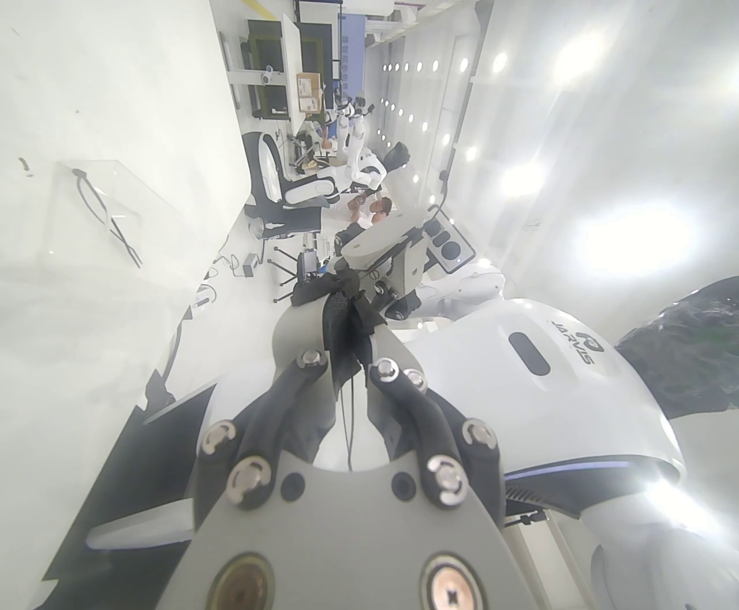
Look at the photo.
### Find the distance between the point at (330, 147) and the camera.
10 feet

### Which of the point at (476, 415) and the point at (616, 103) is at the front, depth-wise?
The point at (476, 415)

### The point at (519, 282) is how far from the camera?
14 feet

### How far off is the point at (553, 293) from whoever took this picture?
13 feet

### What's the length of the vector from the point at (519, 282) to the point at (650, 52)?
9 feet

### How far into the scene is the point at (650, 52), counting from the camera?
9 feet

